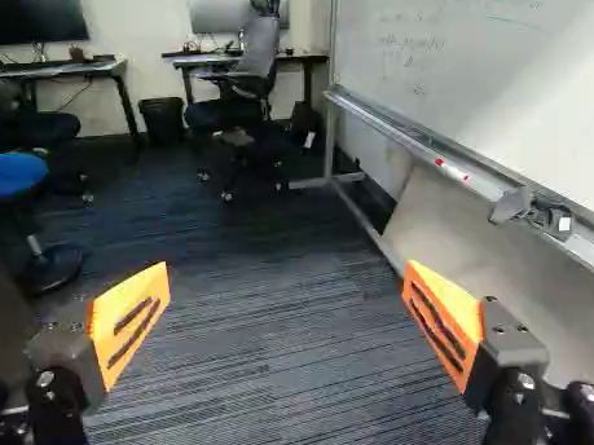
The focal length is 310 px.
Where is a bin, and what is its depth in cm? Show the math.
Position in the image: (162, 120)
Edge pixels: (159, 97), (164, 145)
Size in the image = √((164 - 159)² + (145 - 97)²) = 48 px
Physical size ≈ 42.2 cm
Distance = focal length · physical size / size in the image = 310 · 42.2 / 48 = 272.5 cm
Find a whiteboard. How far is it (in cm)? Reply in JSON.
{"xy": [528, 20], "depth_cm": 64.6}
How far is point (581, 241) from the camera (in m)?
0.590
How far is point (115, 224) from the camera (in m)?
1.807
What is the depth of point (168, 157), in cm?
264.8
